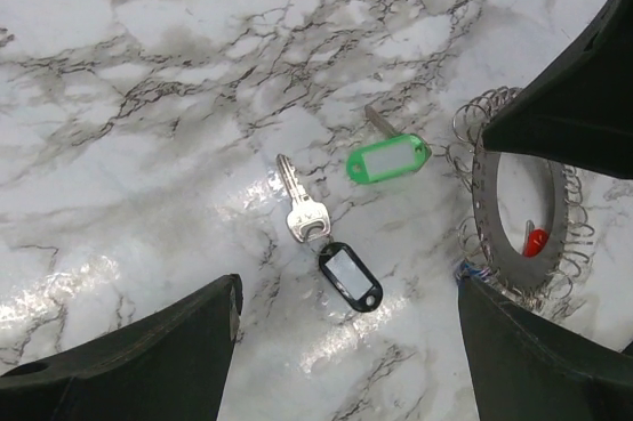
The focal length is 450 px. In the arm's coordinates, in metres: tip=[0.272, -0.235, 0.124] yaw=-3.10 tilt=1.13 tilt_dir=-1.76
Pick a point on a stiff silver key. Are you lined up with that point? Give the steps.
Stiff silver key: at (307, 221)
Going straight down, the gripper lands at: (271, 300)
Gap right in the picture ≈ 0.019 m
Gap up in the picture ≈ 0.044 m
Picture right, in the arm's axes = (cos(yaw), sin(yaw)) = (cos(-3.10), sin(-3.10)) = (-0.999, -0.042)
Picture up, in the arm's axes = (-sin(yaw), cos(yaw)) = (0.042, -0.999)
Move = gap right × picture right + gap up × picture up = 0.019 × (-0.999, -0.042) + 0.044 × (0.042, -0.999) = (-0.017, -0.045) m
Target = tip + move = (0.272, -0.235) + (-0.017, -0.045) = (0.255, -0.280) m
Distance to move = √((-0.017)² + (-0.045)²) = 0.048 m
Lined up (within 0.02 m)? 0.048 ≥ 0.02, so no
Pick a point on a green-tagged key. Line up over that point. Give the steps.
Green-tagged key: at (395, 156)
Going straight down, the gripper lands at: (271, 300)
Gap right in the picture ≈ 0.070 m
Gap up in the picture ≈ 0.087 m
Picture right, in the arm's axes = (cos(yaw), sin(yaw)) = (cos(-3.10), sin(-3.10)) = (-0.999, -0.042)
Picture up, in the arm's axes = (-sin(yaw), cos(yaw)) = (0.042, -0.999)
Move = gap right × picture right + gap up × picture up = 0.070 × (-0.999, -0.042) + 0.087 × (0.042, -0.999) = (-0.066, -0.090) m
Target = tip + move = (0.272, -0.235) + (-0.066, -0.090) = (0.206, -0.325) m
Distance to move = √((-0.066)² + (-0.090)²) = 0.112 m
Lined up already (within 0.02 m)? 0.112 ≥ 0.02, so no
